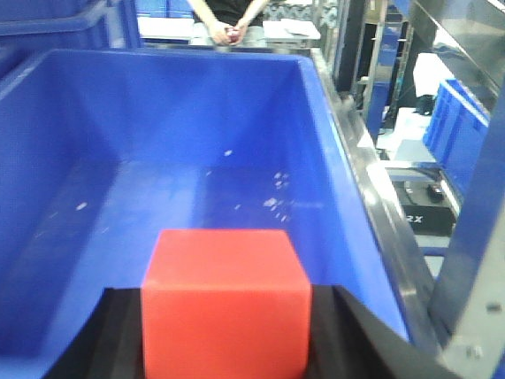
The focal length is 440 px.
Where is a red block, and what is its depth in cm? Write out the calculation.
Location: (224, 320)
Opposite edges: (142, 327), (309, 327)
Size in pixels = 309 - 142 = 167 px
True size ≈ 3.2 cm
Depth = focal length × true size / size in pixels = 440 × 3.2 / 167 = 8.4 cm
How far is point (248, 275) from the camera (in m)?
0.086
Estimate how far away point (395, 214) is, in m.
0.515
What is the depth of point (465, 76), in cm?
58.8
